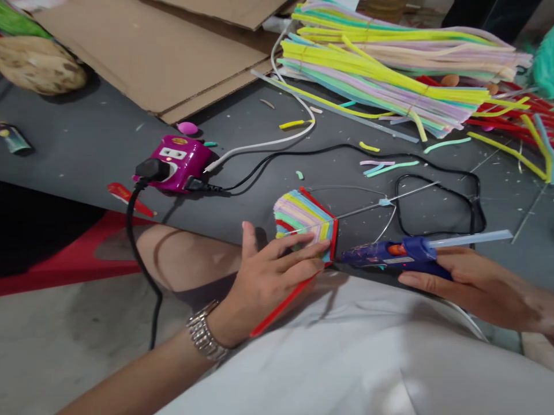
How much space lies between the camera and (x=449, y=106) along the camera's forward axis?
7.74 inches

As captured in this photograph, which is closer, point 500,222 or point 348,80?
point 500,222

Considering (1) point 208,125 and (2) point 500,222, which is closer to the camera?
(2) point 500,222

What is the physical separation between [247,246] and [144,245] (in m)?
0.174

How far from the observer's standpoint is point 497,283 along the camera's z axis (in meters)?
0.109

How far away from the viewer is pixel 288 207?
0.265 metres

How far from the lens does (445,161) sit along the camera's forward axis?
0.226 metres

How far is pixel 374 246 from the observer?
16.6cm

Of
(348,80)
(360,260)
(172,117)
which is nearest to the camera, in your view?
(360,260)

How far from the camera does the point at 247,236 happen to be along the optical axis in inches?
9.92

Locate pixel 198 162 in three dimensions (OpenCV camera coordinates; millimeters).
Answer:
(-106, -85, 306)

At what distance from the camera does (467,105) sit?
18.7cm

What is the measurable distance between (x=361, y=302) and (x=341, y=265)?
58mm

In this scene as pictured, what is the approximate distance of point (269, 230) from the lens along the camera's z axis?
275 mm

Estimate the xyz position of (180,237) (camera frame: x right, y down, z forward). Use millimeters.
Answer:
(-135, 59, 327)

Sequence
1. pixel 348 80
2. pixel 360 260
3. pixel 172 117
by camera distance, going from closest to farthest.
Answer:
pixel 360 260
pixel 348 80
pixel 172 117

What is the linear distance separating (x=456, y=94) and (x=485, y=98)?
34mm

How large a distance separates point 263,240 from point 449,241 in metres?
0.221

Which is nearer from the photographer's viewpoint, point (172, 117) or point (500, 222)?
point (500, 222)

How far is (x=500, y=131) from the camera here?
0.211 meters

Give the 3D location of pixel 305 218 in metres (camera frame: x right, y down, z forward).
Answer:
(0.041, 0.021, 0.260)

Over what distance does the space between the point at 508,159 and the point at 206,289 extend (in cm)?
54.8

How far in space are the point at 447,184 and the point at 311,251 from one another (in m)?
0.232
